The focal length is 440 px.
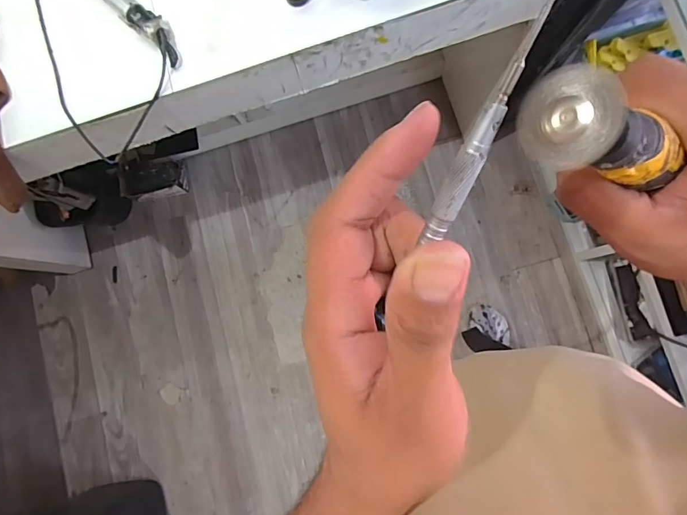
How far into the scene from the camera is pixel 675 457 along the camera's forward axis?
0.201 meters

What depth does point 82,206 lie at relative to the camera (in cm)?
119.0

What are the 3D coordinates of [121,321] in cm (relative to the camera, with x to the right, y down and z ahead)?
(-69.9, 20.1, 137.8)

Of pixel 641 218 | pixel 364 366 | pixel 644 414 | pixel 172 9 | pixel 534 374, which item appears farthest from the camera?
pixel 172 9

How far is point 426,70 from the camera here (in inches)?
51.70

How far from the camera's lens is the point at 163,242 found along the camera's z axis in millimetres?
1432

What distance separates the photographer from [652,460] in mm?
201

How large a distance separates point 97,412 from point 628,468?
1.539 meters

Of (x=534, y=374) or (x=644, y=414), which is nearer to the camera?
(x=644, y=414)

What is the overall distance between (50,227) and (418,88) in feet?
3.863

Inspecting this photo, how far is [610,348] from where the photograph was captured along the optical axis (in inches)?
49.32

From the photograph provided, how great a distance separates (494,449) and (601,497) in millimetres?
61

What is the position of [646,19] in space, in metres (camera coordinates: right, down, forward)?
(0.698, -0.550, 1.000)

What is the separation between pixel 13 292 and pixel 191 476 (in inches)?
30.07

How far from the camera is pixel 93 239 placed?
1.401m

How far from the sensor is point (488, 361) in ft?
1.222

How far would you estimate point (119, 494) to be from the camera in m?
1.204

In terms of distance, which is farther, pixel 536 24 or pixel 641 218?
pixel 536 24

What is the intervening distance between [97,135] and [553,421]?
69.7 cm

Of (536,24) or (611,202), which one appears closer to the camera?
(611,202)

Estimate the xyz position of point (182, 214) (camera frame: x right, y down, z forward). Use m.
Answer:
(-0.527, -0.143, 1.428)

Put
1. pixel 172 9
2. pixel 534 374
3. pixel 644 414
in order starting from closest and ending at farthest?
pixel 644 414
pixel 534 374
pixel 172 9

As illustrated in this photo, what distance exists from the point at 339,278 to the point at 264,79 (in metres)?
0.616
